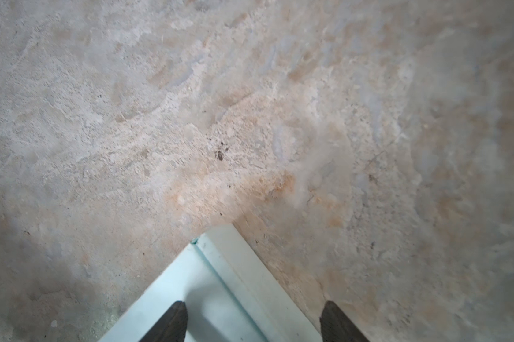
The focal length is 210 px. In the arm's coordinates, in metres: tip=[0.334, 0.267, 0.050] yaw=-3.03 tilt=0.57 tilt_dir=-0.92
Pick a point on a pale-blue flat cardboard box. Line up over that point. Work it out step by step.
Pale-blue flat cardboard box: pixel (221, 284)
Where the gripper would land: (247, 314)
Offset right in the image ≈ -0.012 m
Offset up in the image ≈ 0.013 m
Image right, in the arm's axes = (cos(yaw), sin(yaw)) = (cos(-3.03), sin(-3.03)) = (-0.994, -0.111)
Image up, in the arm's axes = (-sin(yaw), cos(yaw)) = (0.111, -0.994)
Move = offset right · image right + offset up · image up = -0.012 · (-0.994, -0.111) + 0.013 · (0.111, -0.994) = (0.013, -0.012) m
Goal = tip + move = (0.334, 0.267) + (0.013, -0.012) = (0.347, 0.255) m
Distance to move = √(0.013² + (-0.012)²) = 0.018 m
Lined up already (within 0.02 m)? 0.018 < 0.02, so yes
